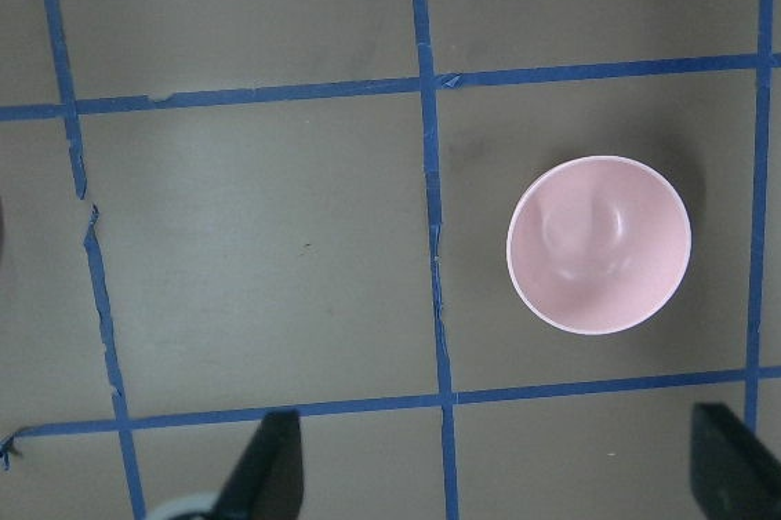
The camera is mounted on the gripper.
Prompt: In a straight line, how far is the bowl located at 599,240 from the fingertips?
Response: about 0.320 meters

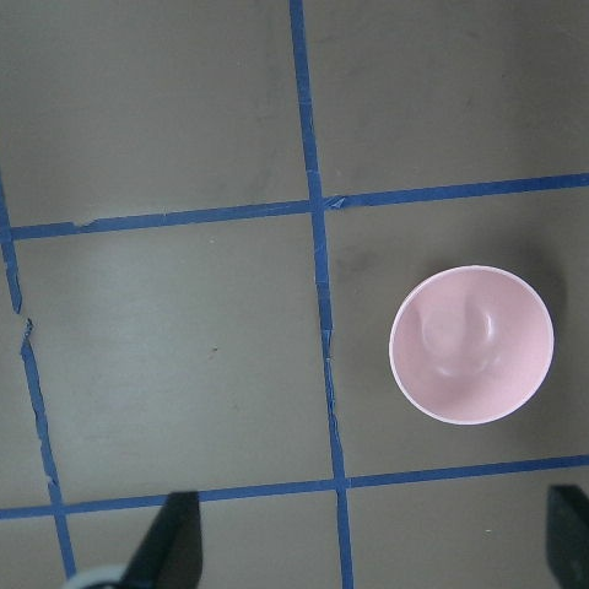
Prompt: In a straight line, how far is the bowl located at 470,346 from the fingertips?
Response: about 0.322 meters

